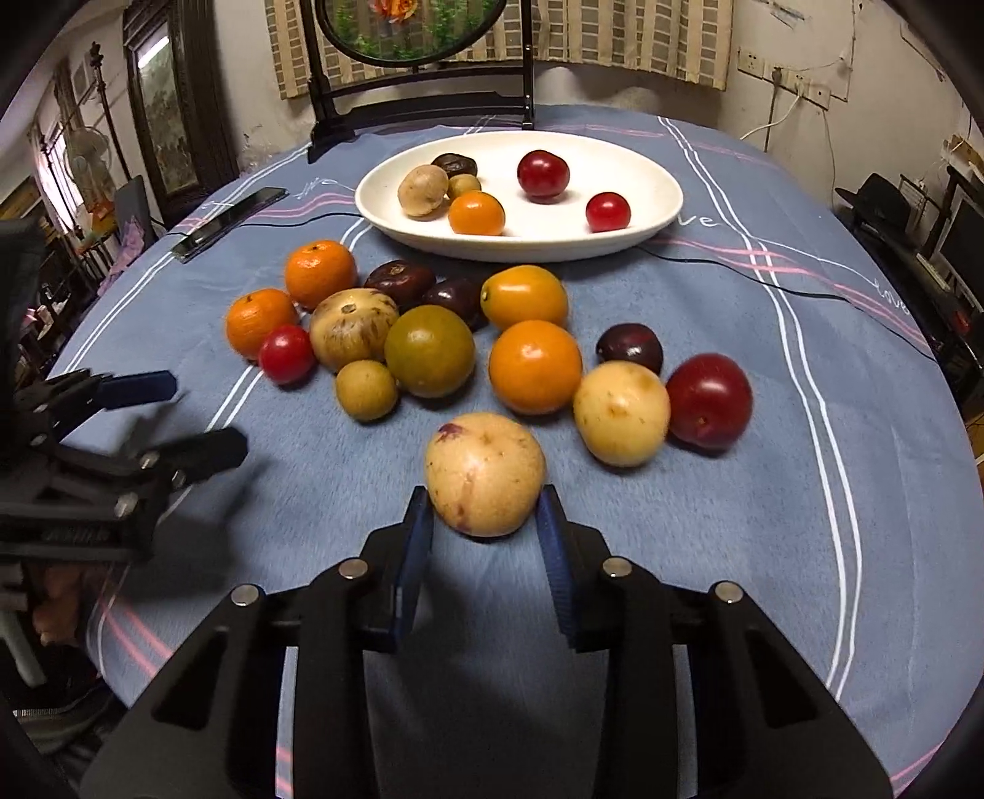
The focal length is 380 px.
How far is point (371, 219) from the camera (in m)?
0.212
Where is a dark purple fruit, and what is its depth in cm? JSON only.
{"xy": [633, 342], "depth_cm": 14.8}
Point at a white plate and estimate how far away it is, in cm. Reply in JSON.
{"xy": [606, 165], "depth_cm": 29.3}
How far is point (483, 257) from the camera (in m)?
0.201
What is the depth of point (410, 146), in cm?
41.1
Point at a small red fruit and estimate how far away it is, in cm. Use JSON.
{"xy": [285, 353], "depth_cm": 16.2}
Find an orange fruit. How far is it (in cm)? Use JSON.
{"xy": [534, 362], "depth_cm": 13.6}
